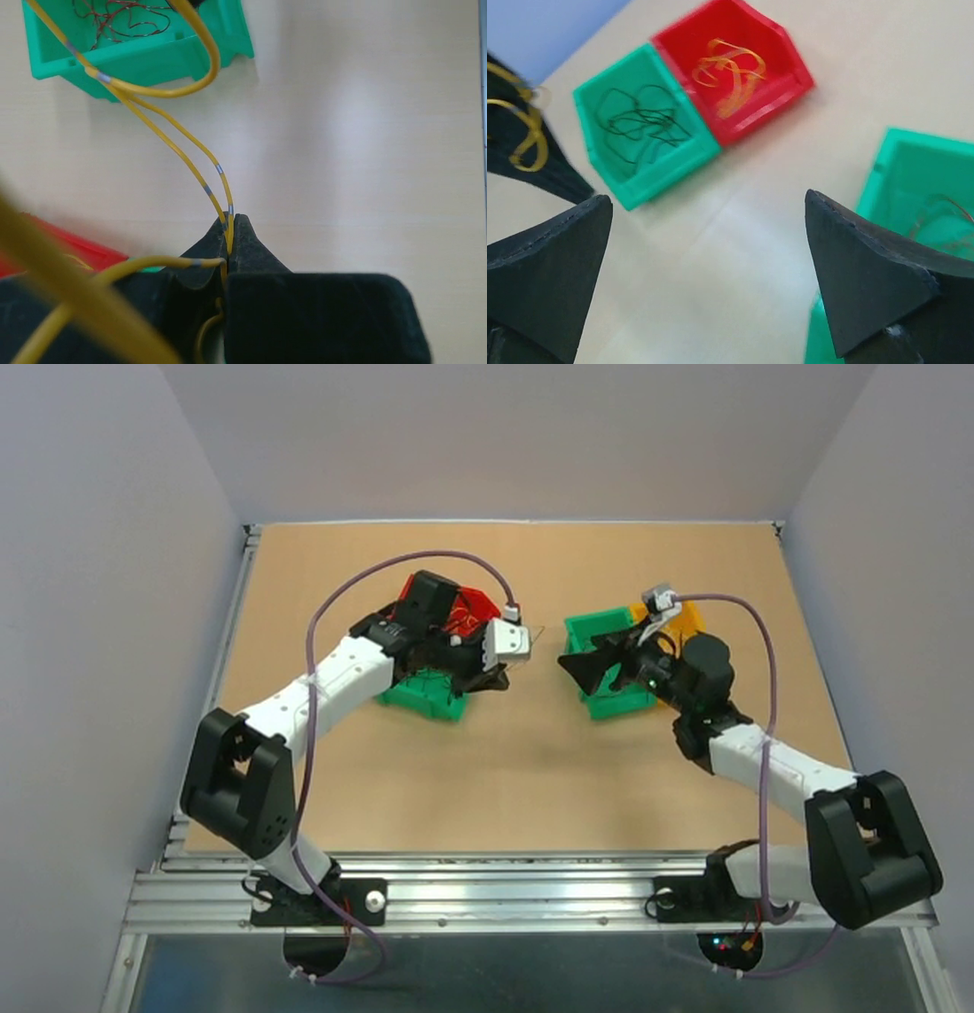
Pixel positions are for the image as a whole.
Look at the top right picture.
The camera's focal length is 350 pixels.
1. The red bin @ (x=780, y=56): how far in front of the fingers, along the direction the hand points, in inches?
The red bin @ (x=780, y=56): 9.7 inches.
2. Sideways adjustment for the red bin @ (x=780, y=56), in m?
Roughly 0.072 meters to the right.
